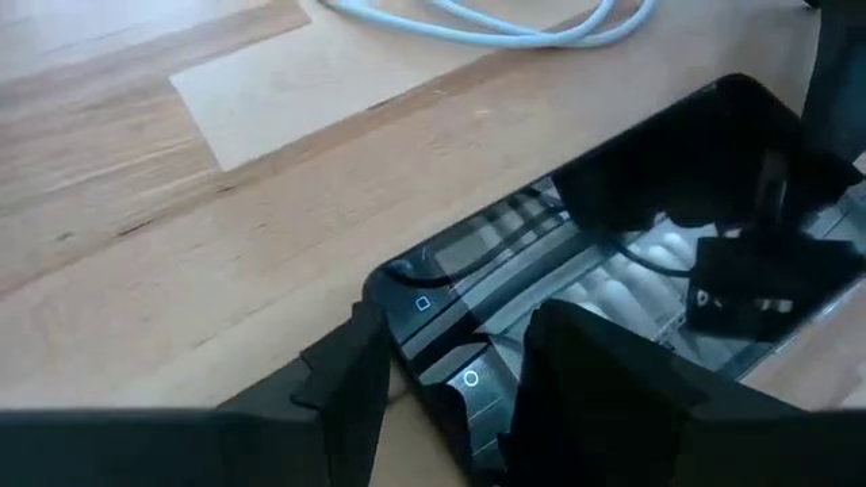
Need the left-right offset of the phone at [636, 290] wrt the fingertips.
Right 4.8 cm.

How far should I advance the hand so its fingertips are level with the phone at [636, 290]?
1.8 cm.

